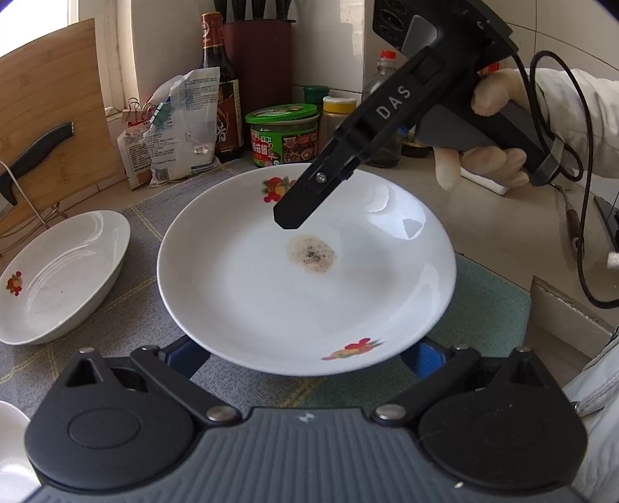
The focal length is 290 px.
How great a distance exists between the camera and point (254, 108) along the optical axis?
0.42 metres

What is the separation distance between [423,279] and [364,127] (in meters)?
0.09

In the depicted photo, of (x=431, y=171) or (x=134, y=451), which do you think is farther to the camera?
(x=431, y=171)

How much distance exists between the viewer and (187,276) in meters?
0.16

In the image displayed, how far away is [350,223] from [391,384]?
4.65 inches

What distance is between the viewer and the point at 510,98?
5.46 inches

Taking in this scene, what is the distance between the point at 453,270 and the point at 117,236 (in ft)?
0.93

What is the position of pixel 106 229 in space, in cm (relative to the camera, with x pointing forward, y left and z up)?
(25.2, 21.4, 3.0)

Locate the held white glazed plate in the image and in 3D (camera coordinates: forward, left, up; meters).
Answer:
(387, 197), at (0.205, -0.056, 0.044)

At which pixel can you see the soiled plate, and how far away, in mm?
[271,294], 174 mm

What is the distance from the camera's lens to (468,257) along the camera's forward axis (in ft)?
0.84

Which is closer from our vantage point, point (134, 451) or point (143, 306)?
point (134, 451)

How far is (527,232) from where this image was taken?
0.30 m

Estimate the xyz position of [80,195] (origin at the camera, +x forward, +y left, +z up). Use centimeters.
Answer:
(35.1, 36.7, 10.0)

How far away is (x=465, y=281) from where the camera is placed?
8.95 inches

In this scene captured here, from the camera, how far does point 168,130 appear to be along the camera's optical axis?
34.0 cm

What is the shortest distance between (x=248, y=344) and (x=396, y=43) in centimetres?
23.7

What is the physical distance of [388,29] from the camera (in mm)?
167
